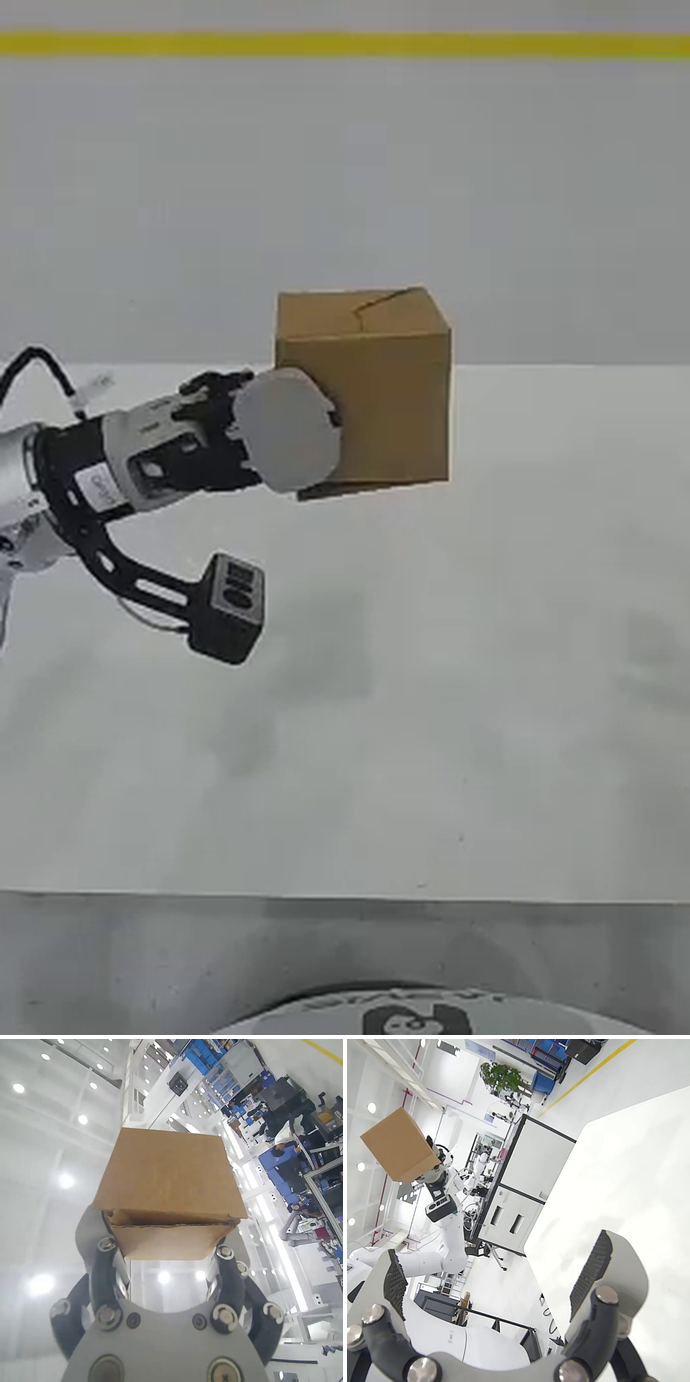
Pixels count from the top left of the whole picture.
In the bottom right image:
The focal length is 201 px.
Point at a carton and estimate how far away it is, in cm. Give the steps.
Position in the image: (399, 1145)
Opposite edges: (380, 1163), (421, 1133)
Size in pixels = √((421 - 380)² + (1163 - 1133)²) = 51 px
Real size ≈ 8.0 cm
Depth = focal length · real size / size in pixels = 201 · 8.0 / 51 = 31.5 cm
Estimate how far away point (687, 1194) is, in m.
0.30
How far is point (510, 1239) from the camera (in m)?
1.25
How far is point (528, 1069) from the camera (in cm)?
410.2
